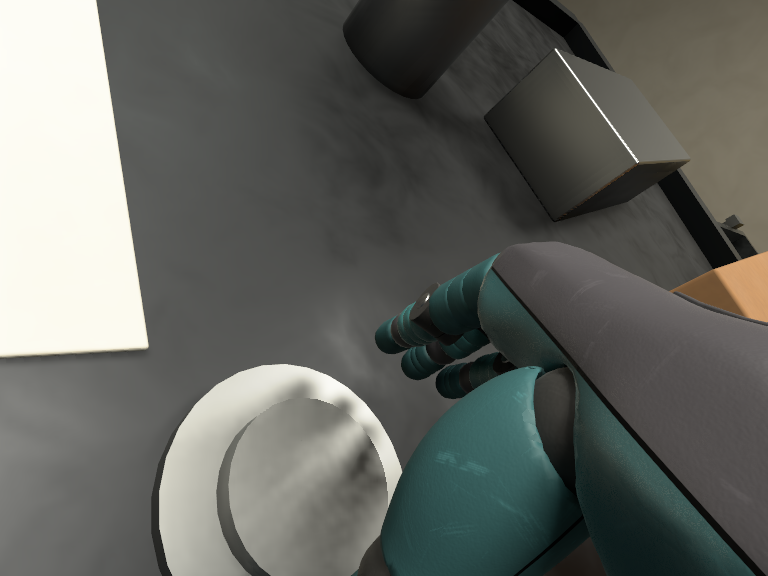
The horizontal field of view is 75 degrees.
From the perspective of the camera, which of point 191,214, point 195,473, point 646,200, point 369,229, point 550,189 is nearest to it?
point 195,473

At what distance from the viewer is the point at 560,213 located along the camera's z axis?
47.5cm

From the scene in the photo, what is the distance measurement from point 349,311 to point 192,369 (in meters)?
0.088

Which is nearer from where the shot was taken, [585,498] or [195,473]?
[585,498]

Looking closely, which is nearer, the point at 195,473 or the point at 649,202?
the point at 195,473

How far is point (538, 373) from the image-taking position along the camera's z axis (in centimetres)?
8.7

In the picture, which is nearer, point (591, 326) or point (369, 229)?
point (591, 326)

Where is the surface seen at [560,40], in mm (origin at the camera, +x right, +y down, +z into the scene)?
(338, -474, 962)

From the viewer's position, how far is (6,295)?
0.161m

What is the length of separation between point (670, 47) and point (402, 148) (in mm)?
5622

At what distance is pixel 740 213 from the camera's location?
14.249 feet

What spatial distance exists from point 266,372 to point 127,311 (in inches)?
2.18

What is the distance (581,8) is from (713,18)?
1.377 m

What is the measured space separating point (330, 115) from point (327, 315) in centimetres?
15.8

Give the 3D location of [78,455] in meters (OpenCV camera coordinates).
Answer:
(-0.094, 0.051, 0.154)

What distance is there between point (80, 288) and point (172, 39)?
170mm

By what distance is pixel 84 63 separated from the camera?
0.743 ft

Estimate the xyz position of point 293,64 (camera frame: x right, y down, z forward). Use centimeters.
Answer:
(-6.1, -15.1, 33.9)

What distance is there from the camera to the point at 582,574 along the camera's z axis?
0.265 meters

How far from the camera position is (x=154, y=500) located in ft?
0.517

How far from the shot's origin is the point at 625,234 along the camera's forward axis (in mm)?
605

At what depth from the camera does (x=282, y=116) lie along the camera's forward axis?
303mm

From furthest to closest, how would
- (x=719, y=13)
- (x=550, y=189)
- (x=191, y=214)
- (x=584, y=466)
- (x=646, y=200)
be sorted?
(x=719, y=13), (x=646, y=200), (x=550, y=189), (x=191, y=214), (x=584, y=466)
